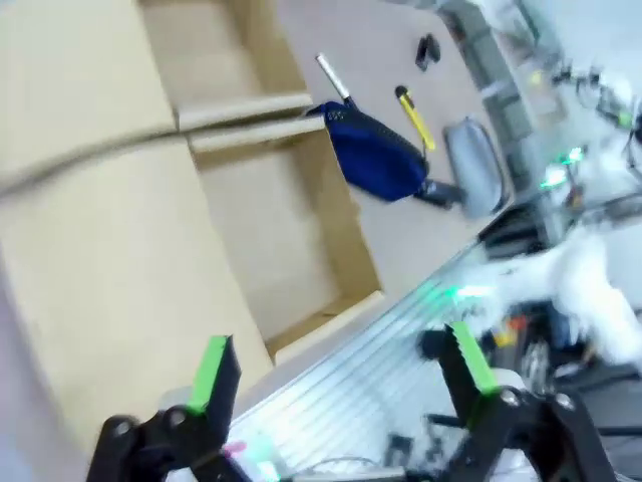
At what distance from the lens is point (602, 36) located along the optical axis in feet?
6.286

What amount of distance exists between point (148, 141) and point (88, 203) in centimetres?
8.4

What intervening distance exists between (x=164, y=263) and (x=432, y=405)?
788mm

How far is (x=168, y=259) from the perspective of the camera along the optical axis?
30.1 centimetres

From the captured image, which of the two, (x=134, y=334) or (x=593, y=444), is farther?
(x=134, y=334)

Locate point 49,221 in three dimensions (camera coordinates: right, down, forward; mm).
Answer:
(-226, -21, 243)

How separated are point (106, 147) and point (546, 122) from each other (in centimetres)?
213.1

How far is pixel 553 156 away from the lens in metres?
1.863

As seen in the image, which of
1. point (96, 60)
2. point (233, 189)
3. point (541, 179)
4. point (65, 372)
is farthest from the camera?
point (541, 179)

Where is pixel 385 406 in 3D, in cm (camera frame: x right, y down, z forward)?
(14.3, 35.2, 74.4)

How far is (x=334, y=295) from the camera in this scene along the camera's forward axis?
52.0cm

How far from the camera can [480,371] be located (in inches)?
4.15

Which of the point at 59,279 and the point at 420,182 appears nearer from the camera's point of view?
the point at 59,279

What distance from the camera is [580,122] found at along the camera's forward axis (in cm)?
232.6

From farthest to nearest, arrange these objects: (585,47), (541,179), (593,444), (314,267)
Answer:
(585,47)
(541,179)
(314,267)
(593,444)

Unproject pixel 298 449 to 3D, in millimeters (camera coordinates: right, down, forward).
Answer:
(-41, 372, 598)

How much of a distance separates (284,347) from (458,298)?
697 mm

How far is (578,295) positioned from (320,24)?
30.05 inches

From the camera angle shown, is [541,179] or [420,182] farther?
[541,179]

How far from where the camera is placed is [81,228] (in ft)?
0.847

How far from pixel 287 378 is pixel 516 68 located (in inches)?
74.33

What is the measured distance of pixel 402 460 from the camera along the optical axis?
29.16 inches

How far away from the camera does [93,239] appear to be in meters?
0.263
